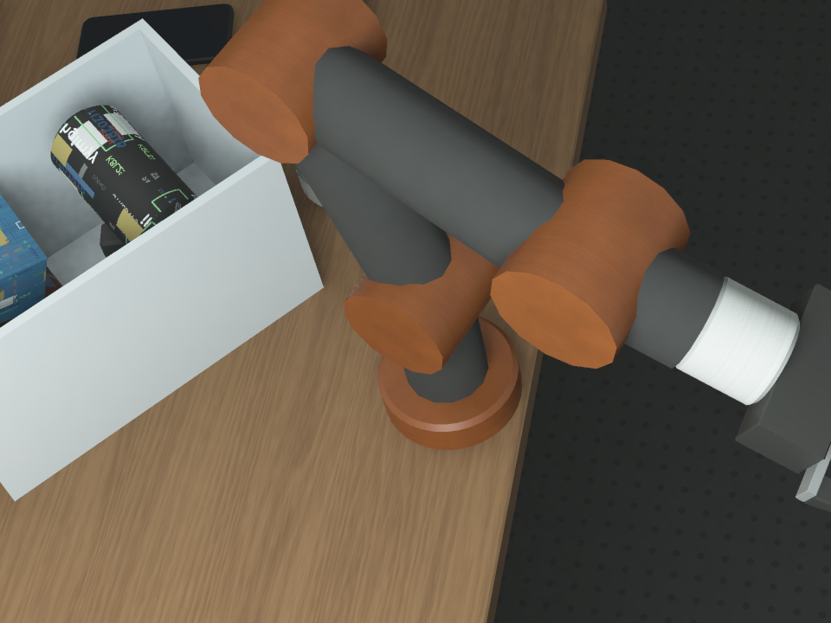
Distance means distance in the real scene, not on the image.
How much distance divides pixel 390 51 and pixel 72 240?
33.5cm

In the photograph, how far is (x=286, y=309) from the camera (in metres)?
1.340

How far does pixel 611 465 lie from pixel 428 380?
0.774m

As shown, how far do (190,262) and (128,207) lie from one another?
0.212 ft

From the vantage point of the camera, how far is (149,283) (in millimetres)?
1217

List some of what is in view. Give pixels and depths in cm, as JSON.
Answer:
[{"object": "jar", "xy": [118, 171], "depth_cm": 124.9}]

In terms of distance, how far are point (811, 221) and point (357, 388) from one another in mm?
988

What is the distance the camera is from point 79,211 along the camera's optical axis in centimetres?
140.2

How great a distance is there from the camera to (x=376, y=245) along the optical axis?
1090 millimetres

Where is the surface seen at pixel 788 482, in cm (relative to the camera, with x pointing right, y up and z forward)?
(42.9, -19.7, 188.6)

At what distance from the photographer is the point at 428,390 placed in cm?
121.9

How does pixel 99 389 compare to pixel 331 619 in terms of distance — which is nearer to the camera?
pixel 331 619

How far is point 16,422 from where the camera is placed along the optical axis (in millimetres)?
1223

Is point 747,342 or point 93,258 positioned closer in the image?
point 747,342

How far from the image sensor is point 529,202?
0.935 meters

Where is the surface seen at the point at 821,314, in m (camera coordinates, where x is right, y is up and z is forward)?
(0.234, -0.002, 0.946)

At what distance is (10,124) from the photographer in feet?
4.252

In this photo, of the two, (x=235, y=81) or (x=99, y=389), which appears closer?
(x=235, y=81)
